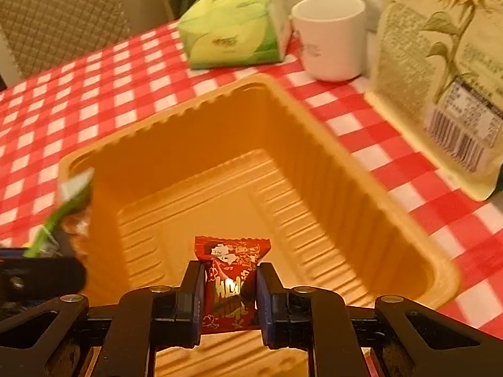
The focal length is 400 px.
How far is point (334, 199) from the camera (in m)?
0.282
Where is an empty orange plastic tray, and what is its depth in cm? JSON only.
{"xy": [435, 261], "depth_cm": 19.2}
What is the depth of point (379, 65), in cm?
38.5
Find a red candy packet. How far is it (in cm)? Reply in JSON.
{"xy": [231, 272], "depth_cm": 13.7}
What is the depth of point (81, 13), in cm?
118.5
